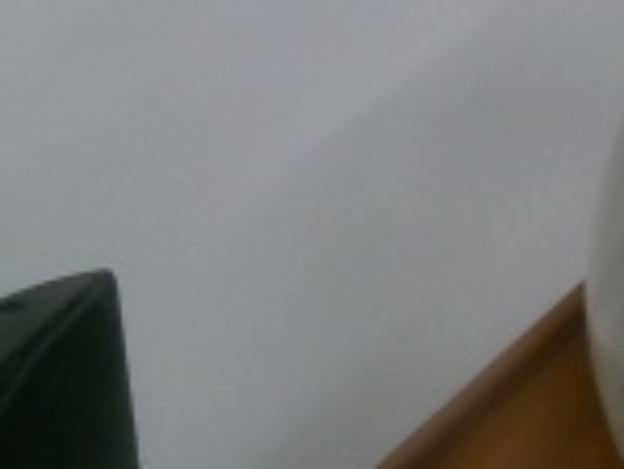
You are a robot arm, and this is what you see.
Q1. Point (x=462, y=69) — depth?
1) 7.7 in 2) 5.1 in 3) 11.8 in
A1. 1

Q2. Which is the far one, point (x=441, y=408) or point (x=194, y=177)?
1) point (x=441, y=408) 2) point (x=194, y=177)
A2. 2

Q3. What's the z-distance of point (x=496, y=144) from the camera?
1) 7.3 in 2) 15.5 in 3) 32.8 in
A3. 1

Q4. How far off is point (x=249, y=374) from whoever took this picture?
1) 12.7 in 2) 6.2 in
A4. 2

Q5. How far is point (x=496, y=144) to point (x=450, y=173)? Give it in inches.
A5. 0.5 in

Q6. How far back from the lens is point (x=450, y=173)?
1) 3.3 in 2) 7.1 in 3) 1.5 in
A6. 2

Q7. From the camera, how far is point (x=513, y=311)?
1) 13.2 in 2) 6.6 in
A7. 2

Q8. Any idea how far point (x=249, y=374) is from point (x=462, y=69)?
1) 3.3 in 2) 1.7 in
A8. 1

